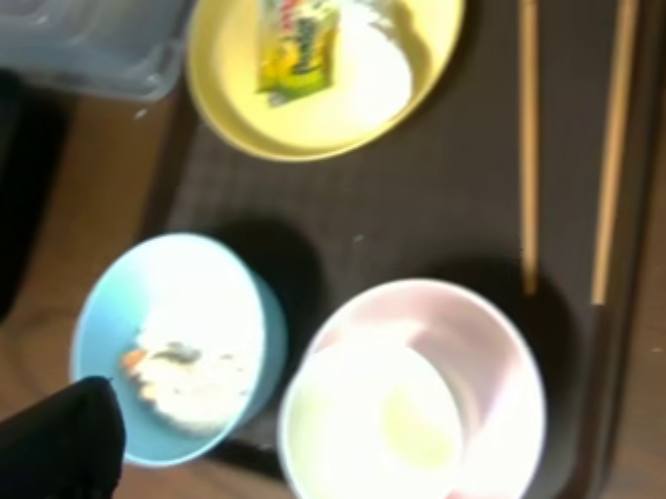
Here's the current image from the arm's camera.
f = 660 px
### State whether the black tray at (400, 211) appears left or right of the gripper.
Options: left | right
left

### Determine whether the plate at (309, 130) is positioned to the right of the gripper in the frame.
Options: Yes | No
No

### remaining TCP advance to the black tray at (400, 211)?
Options: 266mm | 174mm
266mm

### How much does the wrist need to advance for the fingertips to be even with the blue bowl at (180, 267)?
Options: 252mm | 171mm | 370mm | 544mm
252mm

